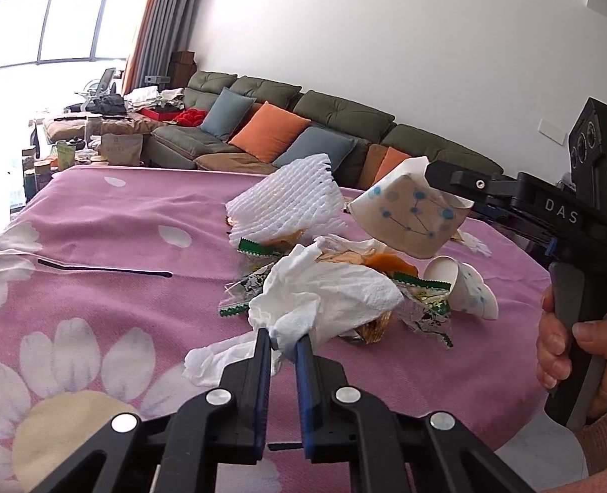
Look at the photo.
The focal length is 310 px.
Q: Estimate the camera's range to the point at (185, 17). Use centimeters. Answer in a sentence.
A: Seen from the camera, the point at (185, 17) lies at a depth of 261.8 centimeters.
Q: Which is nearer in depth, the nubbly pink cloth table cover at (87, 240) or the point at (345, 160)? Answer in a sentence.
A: In the comparison between the nubbly pink cloth table cover at (87, 240) and the point at (345, 160), the closer to the camera is the nubbly pink cloth table cover at (87, 240).
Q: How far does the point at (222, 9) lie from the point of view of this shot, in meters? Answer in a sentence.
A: The camera sees the point at (222, 9) at a depth of 2.412 meters.
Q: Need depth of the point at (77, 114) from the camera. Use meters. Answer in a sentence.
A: From the viewpoint of this photo, the point at (77, 114) is 1.922 meters away.
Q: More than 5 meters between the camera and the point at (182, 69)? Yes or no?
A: no
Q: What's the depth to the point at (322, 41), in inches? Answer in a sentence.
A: The z-distance from the camera to the point at (322, 41) is 72.8 inches.
